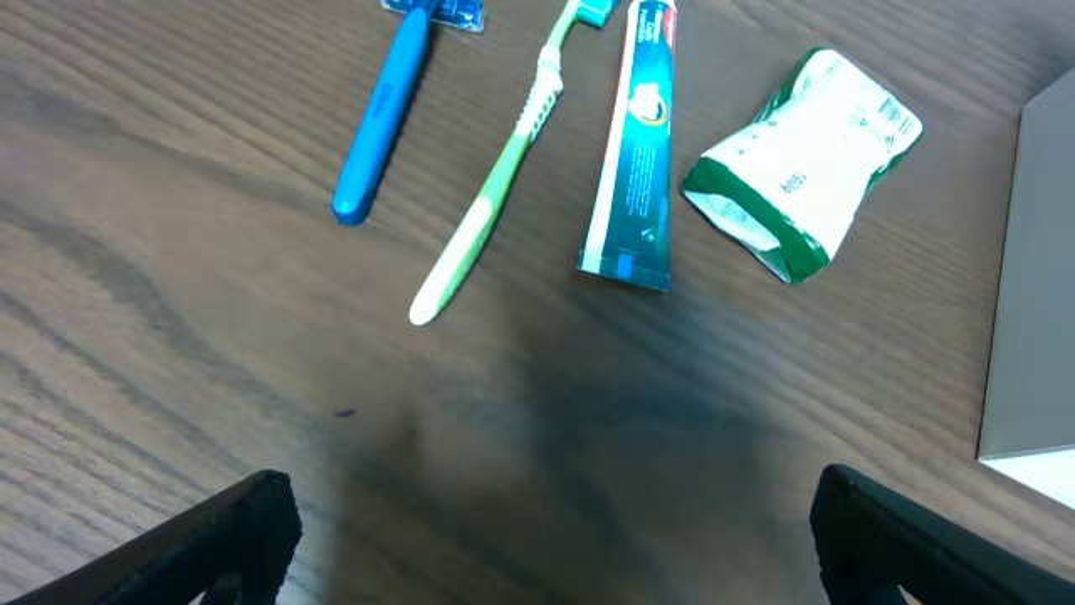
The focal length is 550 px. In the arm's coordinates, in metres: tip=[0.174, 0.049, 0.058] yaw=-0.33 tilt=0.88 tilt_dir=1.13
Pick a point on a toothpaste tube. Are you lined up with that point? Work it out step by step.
Toothpaste tube: pixel (625, 249)
Spot straight below the gripper: (501, 515)
Offset right in the image ≈ 0.039 m
Offset up in the image ≈ 0.087 m
Image right, in the arm's axes = (cos(yaw), sin(yaw)) = (cos(-0.33), sin(-0.33)) = (0.946, -0.324)
Image up, in the arm's axes = (-sin(yaw), cos(yaw)) = (0.324, 0.946)
Move = offset right * image right + offset up * image up = 0.039 * (0.946, -0.324) + 0.087 * (0.324, 0.946) = (0.065, 0.070) m
New position = tip + move = (0.174, 0.049) + (0.065, 0.070) = (0.239, 0.119) m
Distance to move = sqrt(0.065^2 + 0.070^2) = 0.096 m
Lined up (within 0.02 m)? 0.096 >= 0.02, so no
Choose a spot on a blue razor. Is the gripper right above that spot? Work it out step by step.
Blue razor: pixel (397, 73)
Spot straight below the gripper: (501, 515)
Offset right in the image ≈ -0.047 m
Offset up in the image ≈ 0.152 m
Image right, in the arm's axes = (cos(yaw), sin(yaw)) = (cos(-0.33), sin(-0.33)) = (0.946, -0.324)
Image up, in the arm's axes = (-sin(yaw), cos(yaw)) = (0.324, 0.946)
Move = offset right * image right + offset up * image up = -0.047 * (0.946, -0.324) + 0.152 * (0.324, 0.946) = (0.005, 0.159) m
New position = tip + move = (0.174, 0.049) + (0.005, 0.159) = (0.179, 0.208) m
Distance to move = sqrt(0.005^2 + 0.159^2) = 0.159 m
Lined up (within 0.02 m)? 0.159 >= 0.02, so no
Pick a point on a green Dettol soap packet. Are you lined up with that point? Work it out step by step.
Green Dettol soap packet: pixel (778, 184)
Spot straight below the gripper: (501, 515)
Offset right in the image ≈ 0.086 m
Offset up in the image ≈ 0.103 m
Image right, in the arm's axes = (cos(yaw), sin(yaw)) = (cos(-0.33), sin(-0.33)) = (0.946, -0.324)
Image up, in the arm's axes = (-sin(yaw), cos(yaw)) = (0.324, 0.946)
Move = offset right * image right + offset up * image up = 0.086 * (0.946, -0.324) + 0.103 * (0.324, 0.946) = (0.115, 0.070) m
New position = tip + move = (0.174, 0.049) + (0.115, 0.070) = (0.289, 0.119) m
Distance to move = sqrt(0.115^2 + 0.070^2) = 0.135 m
Lined up (within 0.02 m)? 0.135 >= 0.02, so no
